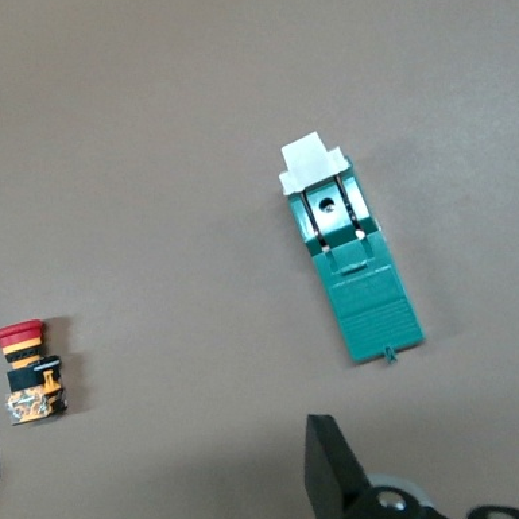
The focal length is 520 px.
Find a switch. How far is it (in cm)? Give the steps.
Location: (352, 251)
Edge pixels: (301, 138), (393, 359)
Apparent span = sqrt((393 - 301)^2 + (359 - 138)^2) = 239 px
Real span ≈ 14.0 cm
Depth = focal length * real span / apparent span = 520 * 14.0 / 239 = 30.5 cm
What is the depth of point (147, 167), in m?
0.40
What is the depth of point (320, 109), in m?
0.36
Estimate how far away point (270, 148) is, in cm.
36.7
